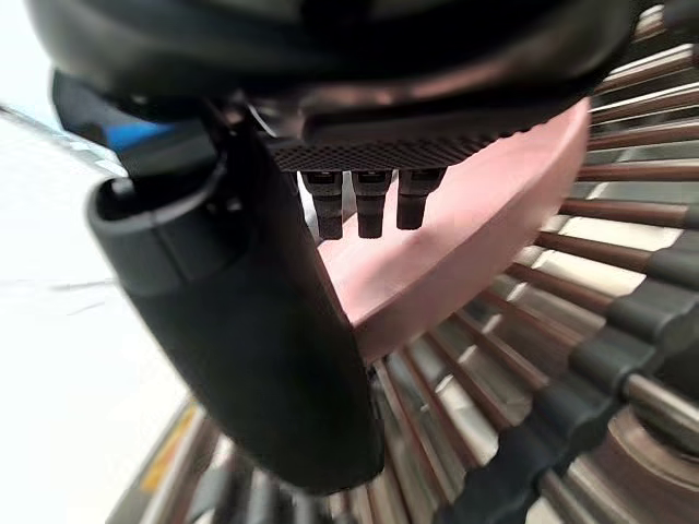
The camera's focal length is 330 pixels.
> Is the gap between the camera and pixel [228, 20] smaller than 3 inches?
Yes.
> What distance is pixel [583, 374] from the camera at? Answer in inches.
Roughly 3.3 inches from the viewpoint.
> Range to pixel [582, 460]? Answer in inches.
The depth is 3.6 inches.
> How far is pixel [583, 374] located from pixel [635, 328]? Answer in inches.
I get 0.7 inches.
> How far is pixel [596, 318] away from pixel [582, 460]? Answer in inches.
My estimate is 1.6 inches.
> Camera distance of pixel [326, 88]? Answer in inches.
I'd estimate 1.7 inches.
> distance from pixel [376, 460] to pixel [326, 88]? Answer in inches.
Looks like 3.4 inches.
